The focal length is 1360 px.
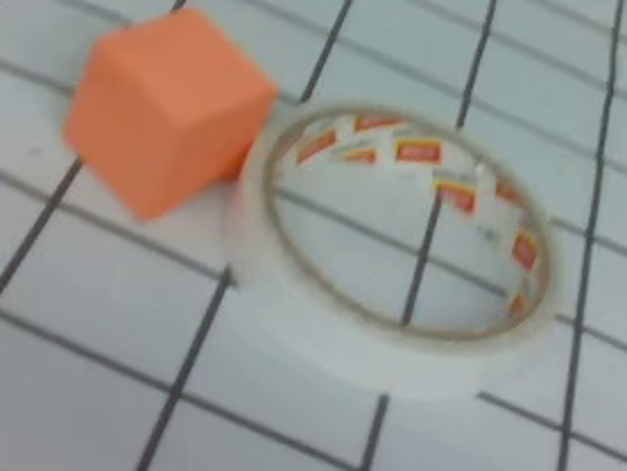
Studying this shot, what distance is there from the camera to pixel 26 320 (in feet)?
1.040

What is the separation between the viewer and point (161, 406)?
31.4cm

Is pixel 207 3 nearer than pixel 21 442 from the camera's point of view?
No

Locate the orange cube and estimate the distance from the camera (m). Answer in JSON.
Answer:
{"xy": [168, 112], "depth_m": 0.330}

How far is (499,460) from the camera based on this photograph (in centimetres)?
34.0

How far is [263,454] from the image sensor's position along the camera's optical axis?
0.316 meters

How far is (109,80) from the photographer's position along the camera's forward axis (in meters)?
0.338

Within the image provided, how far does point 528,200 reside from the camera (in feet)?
1.261

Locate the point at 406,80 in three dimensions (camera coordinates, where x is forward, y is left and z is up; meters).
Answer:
(0.434, -0.030, 0.050)

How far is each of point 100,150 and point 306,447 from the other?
0.093 metres

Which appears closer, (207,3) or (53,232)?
(53,232)

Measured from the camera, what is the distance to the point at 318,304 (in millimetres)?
330

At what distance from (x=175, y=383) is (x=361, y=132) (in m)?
0.105

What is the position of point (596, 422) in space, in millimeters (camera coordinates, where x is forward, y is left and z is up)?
(362, -74, -48)

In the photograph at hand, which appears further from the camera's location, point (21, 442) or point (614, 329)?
point (614, 329)

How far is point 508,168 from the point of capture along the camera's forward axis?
1.282 ft

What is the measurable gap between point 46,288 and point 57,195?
0.031 metres

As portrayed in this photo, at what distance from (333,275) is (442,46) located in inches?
4.90
